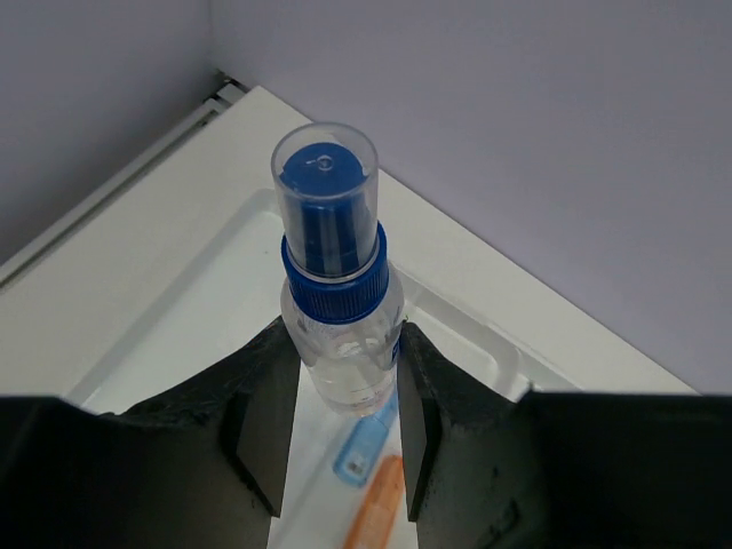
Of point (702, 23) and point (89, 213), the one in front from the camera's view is point (702, 23).
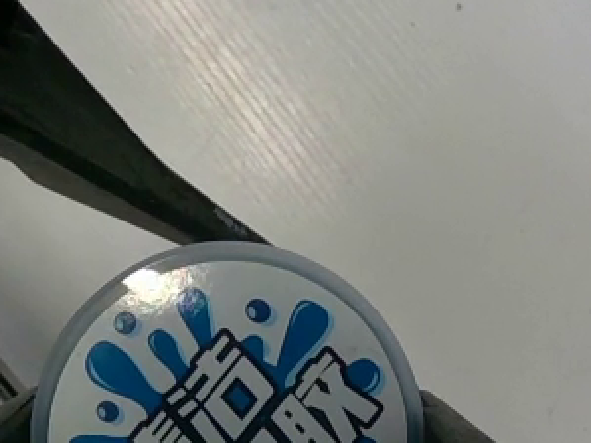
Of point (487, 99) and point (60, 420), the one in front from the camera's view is point (60, 420).
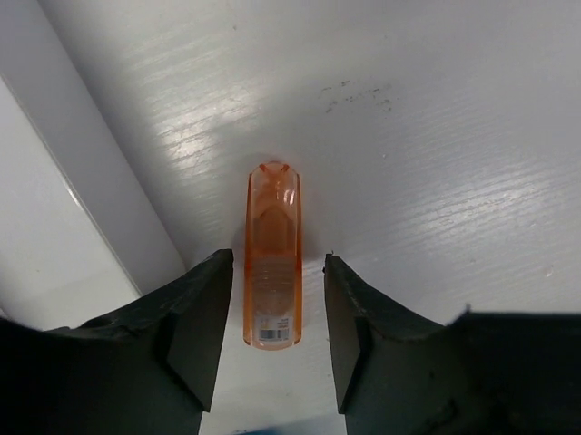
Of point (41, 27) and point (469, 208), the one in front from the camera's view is point (41, 27).
